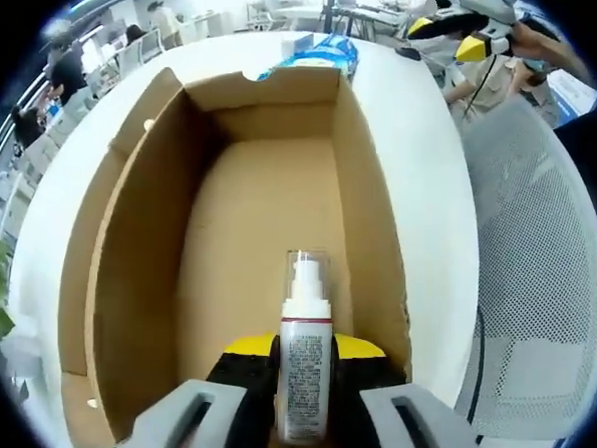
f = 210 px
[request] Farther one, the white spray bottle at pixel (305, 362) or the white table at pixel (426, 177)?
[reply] white table
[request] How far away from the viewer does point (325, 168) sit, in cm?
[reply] 20.6
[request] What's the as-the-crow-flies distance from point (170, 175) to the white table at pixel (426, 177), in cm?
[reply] 26.5
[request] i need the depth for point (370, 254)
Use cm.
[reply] 11.1
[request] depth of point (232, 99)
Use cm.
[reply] 17.4
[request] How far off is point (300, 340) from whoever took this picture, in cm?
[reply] 9.5
